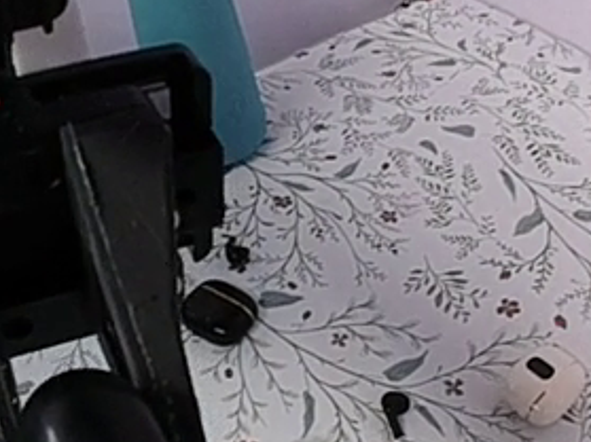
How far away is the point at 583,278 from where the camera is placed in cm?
51.4

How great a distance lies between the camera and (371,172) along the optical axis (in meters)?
0.624

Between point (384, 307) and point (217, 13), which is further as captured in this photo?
point (217, 13)

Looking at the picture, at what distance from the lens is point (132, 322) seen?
0.122 metres

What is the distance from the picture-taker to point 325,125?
68.2 cm

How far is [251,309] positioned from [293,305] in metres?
0.036

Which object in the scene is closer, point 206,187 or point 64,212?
point 64,212

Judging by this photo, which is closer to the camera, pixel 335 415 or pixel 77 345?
pixel 335 415

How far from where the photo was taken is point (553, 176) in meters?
0.597

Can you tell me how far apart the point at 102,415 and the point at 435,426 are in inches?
14.55

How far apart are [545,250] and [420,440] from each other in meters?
0.193

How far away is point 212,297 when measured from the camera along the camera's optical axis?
0.507 metres

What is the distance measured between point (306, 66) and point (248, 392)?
0.408 metres

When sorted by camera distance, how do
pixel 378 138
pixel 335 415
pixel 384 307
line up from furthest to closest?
1. pixel 378 138
2. pixel 384 307
3. pixel 335 415

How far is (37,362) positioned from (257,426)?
0.588 ft

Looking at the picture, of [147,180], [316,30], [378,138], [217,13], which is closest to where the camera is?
[147,180]

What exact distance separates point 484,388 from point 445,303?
0.248 ft

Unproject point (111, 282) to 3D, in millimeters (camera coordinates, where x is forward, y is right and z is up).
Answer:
(125, -33, -11)

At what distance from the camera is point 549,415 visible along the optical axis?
1.380 feet

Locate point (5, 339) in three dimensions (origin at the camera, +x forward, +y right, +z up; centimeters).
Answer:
(16.8, -7.2, -2.9)

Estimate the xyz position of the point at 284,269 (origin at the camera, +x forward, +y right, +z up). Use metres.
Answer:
(0.550, -0.008, -0.037)

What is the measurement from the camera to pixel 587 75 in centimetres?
70.7

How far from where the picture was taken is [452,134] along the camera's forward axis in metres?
0.653
